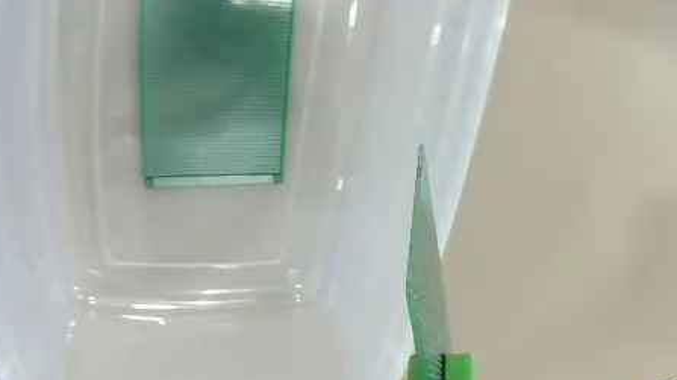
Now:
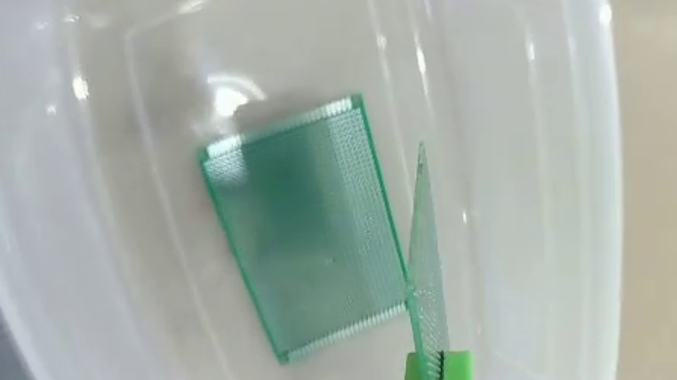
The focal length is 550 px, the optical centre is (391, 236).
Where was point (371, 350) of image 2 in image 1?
[230, 208]
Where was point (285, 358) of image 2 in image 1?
[150, 182]
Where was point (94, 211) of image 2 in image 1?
out of view
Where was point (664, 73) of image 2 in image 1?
[595, 74]
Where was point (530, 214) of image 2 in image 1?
[403, 123]
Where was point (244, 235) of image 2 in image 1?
[156, 57]
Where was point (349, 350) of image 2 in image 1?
[209, 199]
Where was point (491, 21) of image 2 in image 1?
out of view
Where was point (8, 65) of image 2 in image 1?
out of view
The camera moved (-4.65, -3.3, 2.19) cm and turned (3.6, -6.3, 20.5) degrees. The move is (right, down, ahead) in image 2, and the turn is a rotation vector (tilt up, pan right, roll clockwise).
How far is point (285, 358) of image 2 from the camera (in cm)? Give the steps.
Same point in image 1: (150, 182)
Lens distortion: too large to triangulate
Estimated depth ≈ 28.5 cm
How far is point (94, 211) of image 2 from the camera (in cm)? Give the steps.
Same point in image 1: out of view, so can't triangulate
Estimated depth ≈ 22.5 cm
